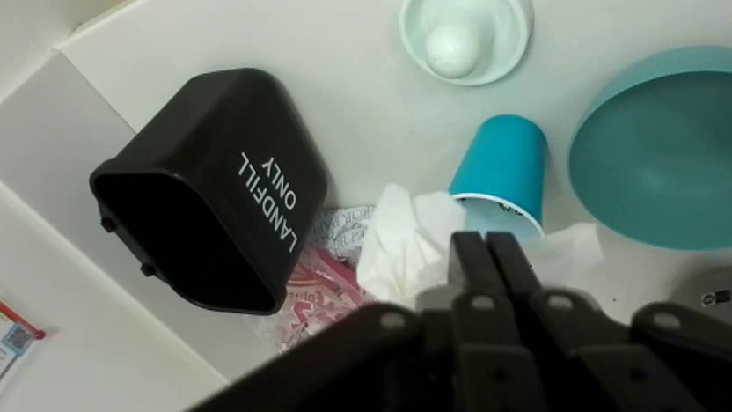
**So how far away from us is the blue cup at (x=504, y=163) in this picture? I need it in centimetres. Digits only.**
49.5

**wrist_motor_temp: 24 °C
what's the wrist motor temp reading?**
24 °C

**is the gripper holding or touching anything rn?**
The fingers are over a crumpled white tissue or napkin, but I can't tell from this view if they're actually touching it.

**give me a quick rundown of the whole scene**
A robot gripper is reaching in over a pale surface with crumpled white tissue and wrappers on it. There's also a black container with white lettering, a blue cup, a large teal bowl and a small pale dish with a white round object in it.

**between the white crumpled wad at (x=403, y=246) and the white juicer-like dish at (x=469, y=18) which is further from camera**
white juicer-like dish

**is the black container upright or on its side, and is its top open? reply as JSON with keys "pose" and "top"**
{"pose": "on its side", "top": "open"}

